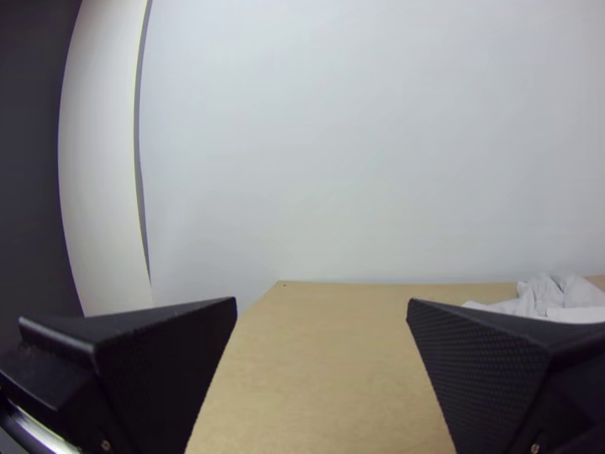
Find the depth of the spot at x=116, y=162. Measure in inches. Close to 27.2 inches.
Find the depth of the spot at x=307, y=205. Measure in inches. Close to 22.6 inches.
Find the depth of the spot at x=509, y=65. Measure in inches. Close to 16.2 inches.
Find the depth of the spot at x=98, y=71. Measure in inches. Close to 26.0 inches.
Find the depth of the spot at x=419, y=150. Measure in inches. Close to 19.7 inches.
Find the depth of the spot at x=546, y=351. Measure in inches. Close to 1.3 inches.
